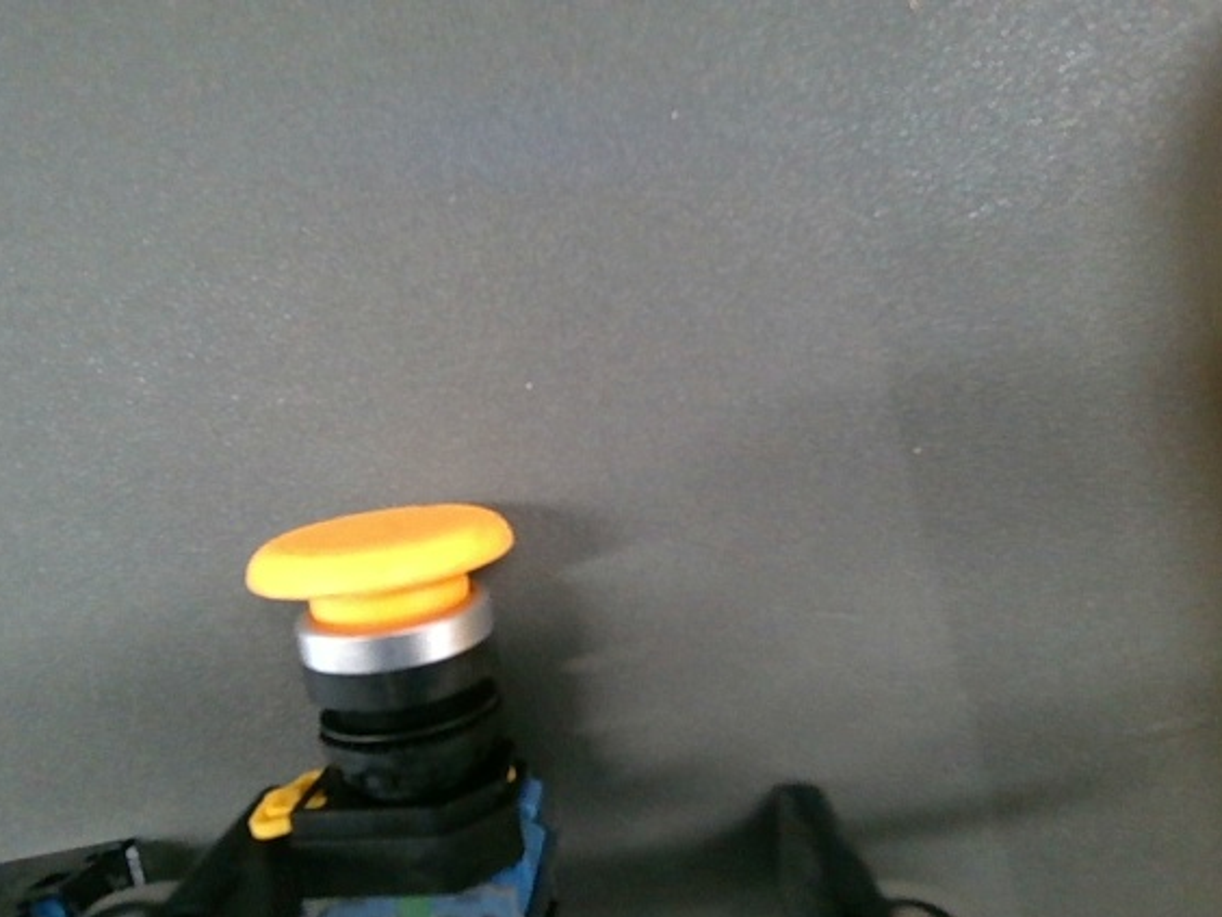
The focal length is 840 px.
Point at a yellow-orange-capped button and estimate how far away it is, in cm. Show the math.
Pixel: (386, 569)
Edge pixels: (256, 591), (508, 549)
Size in pixels = √((508 - 256)² + (591 - 549)²) = 255 px
True size ≈ 3.9 cm
Distance = focal length · true size / size in pixels = 840 · 3.9 / 255 = 12.8 cm
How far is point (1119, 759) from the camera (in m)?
0.139
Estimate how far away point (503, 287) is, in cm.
13.7
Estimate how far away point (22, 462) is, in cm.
14.9
